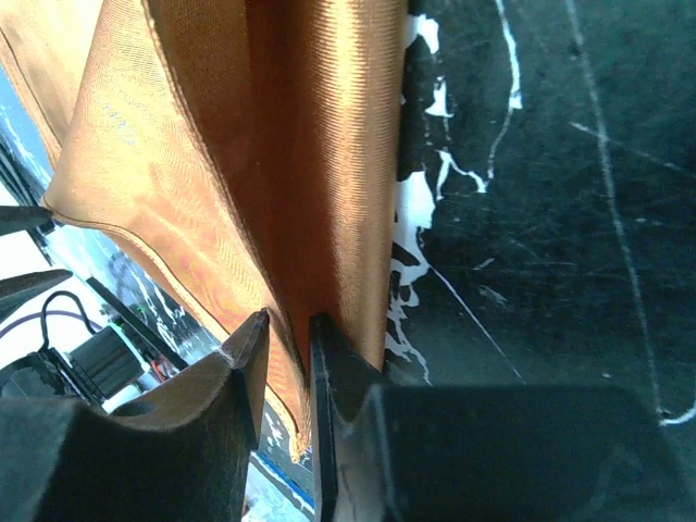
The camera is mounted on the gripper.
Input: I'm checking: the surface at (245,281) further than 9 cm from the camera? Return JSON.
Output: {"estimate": true}
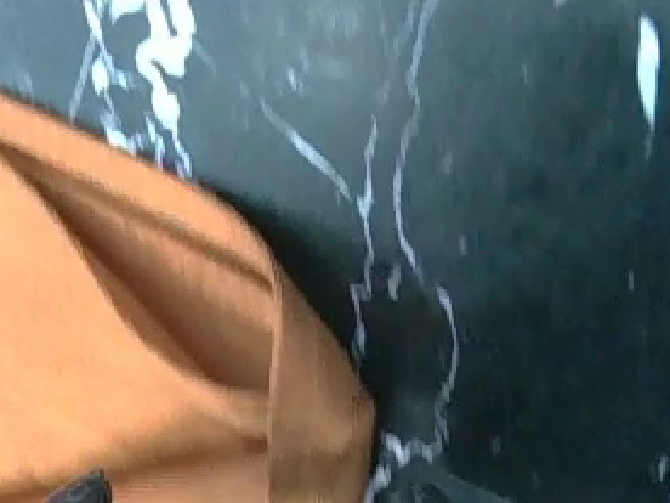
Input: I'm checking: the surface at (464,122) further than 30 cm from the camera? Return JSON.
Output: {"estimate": false}
